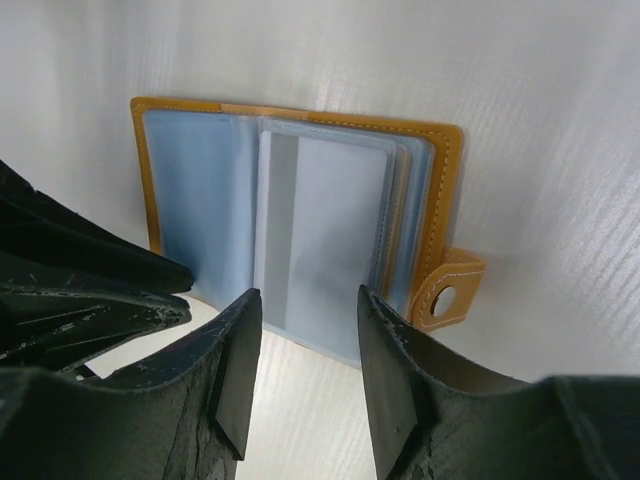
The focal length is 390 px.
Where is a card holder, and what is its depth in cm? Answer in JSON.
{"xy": [250, 189], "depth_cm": 16.6}
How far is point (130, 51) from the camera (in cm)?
19.5
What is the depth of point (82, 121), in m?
0.229
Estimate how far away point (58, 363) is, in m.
0.175
